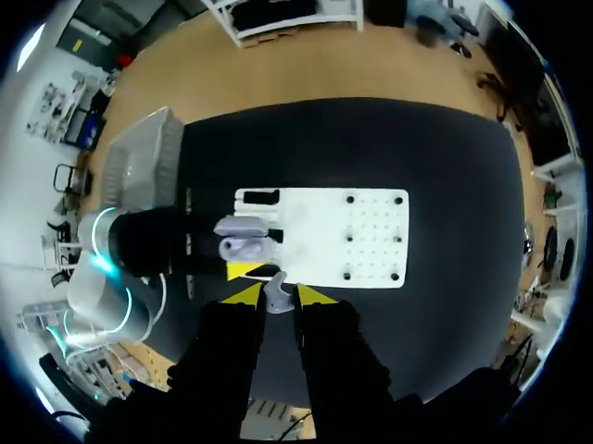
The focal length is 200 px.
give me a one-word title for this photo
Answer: workshop
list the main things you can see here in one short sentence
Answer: there's a dark table with a white board full of small holes, a pale bin, a robot arm with glowing rings, and a gripper with yellow parts.
depth of the spot at 321,73
(Unit: cm) Roughly is fine. Don't use digits.
Answer: one hundred twelve centimetres
Find the real distance, not the image one, between the spot at 276,301 and the board at 371,236. (Unit: cm) Roughly is fine. Don't use digits.
Answer: twenty-three centimetres
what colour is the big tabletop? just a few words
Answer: black or very dark grey
